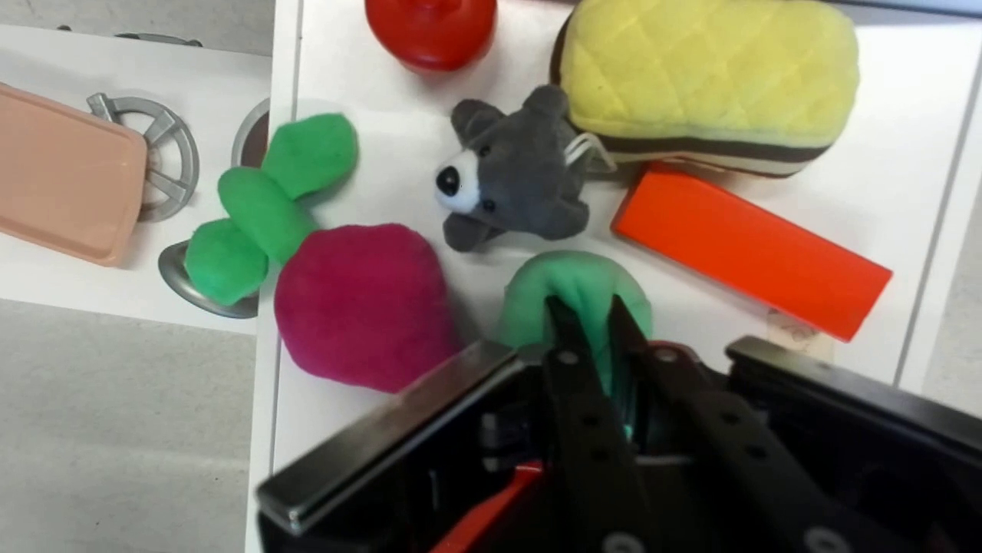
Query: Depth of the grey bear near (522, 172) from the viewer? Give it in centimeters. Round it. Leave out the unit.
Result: 16
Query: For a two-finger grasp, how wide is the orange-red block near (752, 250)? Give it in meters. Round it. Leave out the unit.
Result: 0.03
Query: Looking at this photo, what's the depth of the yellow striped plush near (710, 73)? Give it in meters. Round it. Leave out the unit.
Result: 0.16
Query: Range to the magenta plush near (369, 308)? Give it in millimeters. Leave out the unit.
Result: 183
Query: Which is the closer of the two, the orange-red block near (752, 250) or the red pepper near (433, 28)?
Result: red pepper
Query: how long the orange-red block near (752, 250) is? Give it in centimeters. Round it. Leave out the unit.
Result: 9
